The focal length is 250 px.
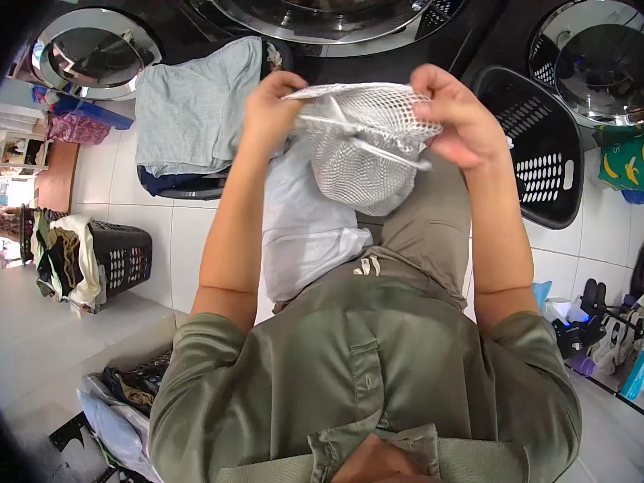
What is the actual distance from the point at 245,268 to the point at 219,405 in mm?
187

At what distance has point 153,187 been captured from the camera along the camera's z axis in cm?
43.6

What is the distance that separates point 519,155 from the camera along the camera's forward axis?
58.1 centimetres

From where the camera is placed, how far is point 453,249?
40.8 centimetres

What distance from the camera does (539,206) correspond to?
461mm

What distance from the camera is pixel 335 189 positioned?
375 mm

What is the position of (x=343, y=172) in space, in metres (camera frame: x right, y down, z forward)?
(0.029, -0.096, 0.333)

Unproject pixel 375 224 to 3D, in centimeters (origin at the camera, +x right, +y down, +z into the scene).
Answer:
(11.3, -3.6, 51.4)

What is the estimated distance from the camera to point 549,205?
1.393 feet

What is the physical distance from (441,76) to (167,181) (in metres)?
0.512

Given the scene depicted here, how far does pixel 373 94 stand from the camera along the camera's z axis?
0.709 ft

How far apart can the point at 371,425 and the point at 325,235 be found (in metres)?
0.330

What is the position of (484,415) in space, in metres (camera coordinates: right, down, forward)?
(0.118, 0.130, 0.120)

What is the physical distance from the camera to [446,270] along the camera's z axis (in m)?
0.417

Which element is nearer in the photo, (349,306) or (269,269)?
(349,306)

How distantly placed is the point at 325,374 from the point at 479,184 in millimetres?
237

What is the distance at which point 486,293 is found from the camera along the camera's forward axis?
26.6 centimetres

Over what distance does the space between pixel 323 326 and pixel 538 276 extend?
2.973 ft

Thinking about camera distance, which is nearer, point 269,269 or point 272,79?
point 272,79

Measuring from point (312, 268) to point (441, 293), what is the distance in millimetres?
230
